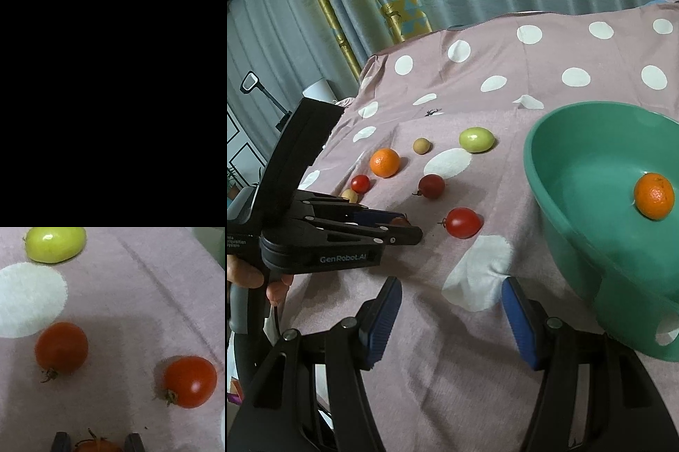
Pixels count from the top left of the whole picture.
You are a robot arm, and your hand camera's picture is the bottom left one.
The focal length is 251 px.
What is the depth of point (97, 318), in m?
0.160
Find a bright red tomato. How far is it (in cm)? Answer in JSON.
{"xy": [189, 381], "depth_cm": 12.1}
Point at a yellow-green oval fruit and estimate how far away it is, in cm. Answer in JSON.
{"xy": [55, 240], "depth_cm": 15.8}
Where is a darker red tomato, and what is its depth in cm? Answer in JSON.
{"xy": [61, 348], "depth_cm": 12.6}
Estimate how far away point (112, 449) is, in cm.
10.9
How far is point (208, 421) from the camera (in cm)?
13.2
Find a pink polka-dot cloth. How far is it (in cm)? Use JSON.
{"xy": [3, 232], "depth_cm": 17.7}
